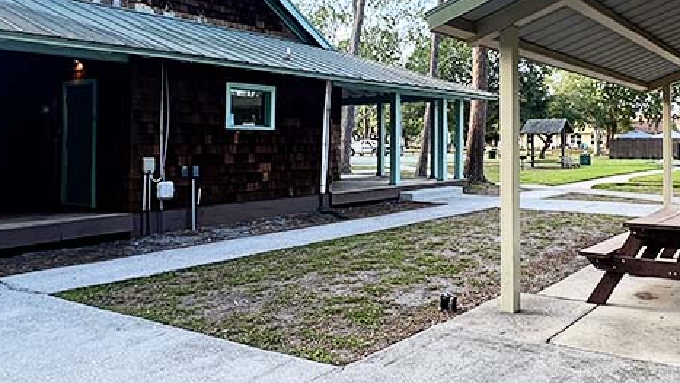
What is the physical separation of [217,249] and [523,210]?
5.51 metres

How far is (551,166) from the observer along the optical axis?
26.2 meters

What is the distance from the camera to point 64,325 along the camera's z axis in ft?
16.6

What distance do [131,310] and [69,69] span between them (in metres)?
6.09

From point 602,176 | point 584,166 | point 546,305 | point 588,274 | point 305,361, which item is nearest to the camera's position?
point 305,361

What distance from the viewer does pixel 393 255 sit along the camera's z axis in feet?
23.4

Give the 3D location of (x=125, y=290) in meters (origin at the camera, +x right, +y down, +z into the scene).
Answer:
(-1.85, 0.87, 6.09)

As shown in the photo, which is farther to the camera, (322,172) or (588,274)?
(322,172)

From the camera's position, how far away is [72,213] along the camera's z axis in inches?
366

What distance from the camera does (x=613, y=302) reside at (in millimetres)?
4613

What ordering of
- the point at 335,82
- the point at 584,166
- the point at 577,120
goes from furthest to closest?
the point at 577,120 > the point at 584,166 > the point at 335,82

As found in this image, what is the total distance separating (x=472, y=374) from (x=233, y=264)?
4.10 meters

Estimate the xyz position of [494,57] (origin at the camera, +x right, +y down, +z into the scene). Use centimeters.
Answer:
(547, -473, 1948)

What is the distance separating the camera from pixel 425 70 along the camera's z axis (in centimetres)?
3795

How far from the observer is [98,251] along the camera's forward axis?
26.9ft

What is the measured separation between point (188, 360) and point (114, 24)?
20.9 feet

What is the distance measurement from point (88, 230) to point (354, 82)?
4700mm

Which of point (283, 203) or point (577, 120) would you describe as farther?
point (577, 120)

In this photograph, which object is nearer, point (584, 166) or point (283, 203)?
point (283, 203)

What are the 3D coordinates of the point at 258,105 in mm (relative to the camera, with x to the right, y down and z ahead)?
(-1275, -1515, 10473)

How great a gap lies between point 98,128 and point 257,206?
102 inches

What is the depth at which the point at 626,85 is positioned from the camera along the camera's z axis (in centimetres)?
745

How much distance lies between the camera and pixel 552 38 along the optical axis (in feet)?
15.9
